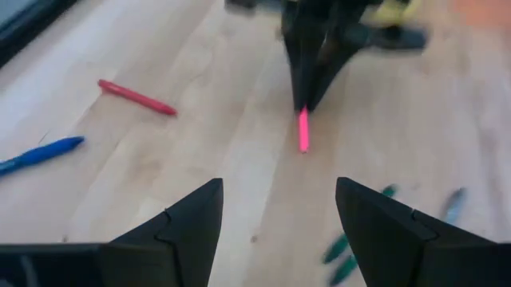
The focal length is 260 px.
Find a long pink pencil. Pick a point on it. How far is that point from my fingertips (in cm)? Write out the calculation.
Where the fingertips would meet: pixel (281, 190), depth: about 11.0 cm
Long pink pencil: pixel (302, 118), depth: about 24.2 cm
Forward = object depth - fingertip depth = 24.2 - 11.0 = 13.2 cm
Right of the fingertips: about 3.2 cm
Down from the fingertips: about -4.5 cm
Distance = sqrt(forward^2 + right^2 + down^2) = sqrt(13.2^2 + 3.2^2 + (-4.5)^2) = 14.3 cm
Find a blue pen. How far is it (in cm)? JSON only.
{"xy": [45, 152], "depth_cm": 21.3}
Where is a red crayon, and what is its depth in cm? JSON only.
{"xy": [155, 104], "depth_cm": 24.6}
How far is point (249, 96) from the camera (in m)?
0.265
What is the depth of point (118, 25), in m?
0.308
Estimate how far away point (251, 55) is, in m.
0.296
